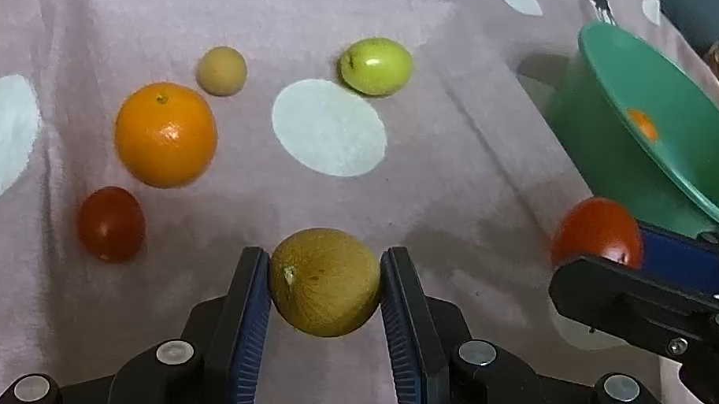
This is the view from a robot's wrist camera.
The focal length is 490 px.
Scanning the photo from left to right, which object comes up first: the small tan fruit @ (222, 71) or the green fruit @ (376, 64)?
the small tan fruit

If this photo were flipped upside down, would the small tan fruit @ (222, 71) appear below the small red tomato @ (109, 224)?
yes

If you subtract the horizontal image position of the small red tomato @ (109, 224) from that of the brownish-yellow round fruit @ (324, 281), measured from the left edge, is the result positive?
yes

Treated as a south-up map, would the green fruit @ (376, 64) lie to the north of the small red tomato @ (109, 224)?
no

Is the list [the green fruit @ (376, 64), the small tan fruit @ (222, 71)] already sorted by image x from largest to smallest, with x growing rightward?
yes

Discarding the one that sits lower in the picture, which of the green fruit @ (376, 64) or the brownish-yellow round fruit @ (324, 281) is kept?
the green fruit

